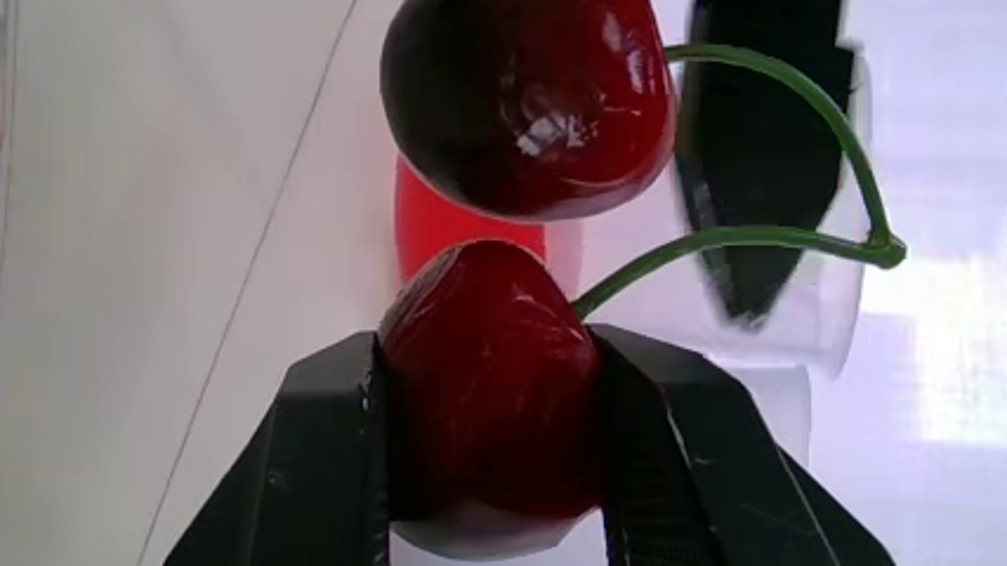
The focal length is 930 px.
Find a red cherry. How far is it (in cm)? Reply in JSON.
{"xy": [524, 69], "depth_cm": 9.2}
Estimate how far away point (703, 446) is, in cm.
7.1
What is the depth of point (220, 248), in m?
0.362
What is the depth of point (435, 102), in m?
0.097
